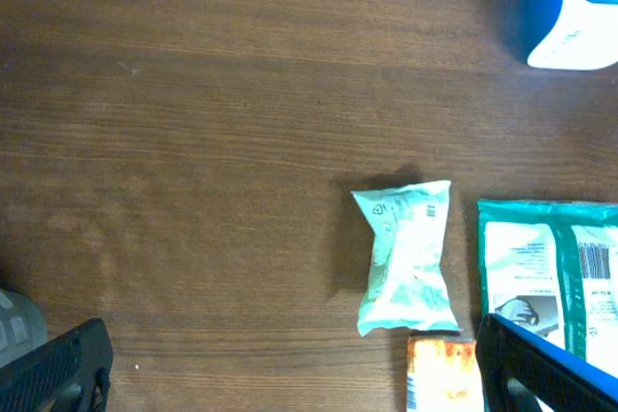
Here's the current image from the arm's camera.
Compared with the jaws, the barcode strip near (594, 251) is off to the right.
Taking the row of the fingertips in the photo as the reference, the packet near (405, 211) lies above it.
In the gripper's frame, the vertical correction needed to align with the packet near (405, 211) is 60mm down.
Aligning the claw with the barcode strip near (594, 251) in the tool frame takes 263mm to the right and 105mm down.
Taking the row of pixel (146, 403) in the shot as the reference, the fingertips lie above it.
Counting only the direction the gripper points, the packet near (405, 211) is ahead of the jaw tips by 192mm.
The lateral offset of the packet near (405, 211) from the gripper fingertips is 87mm to the right.
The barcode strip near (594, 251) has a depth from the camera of 324mm.
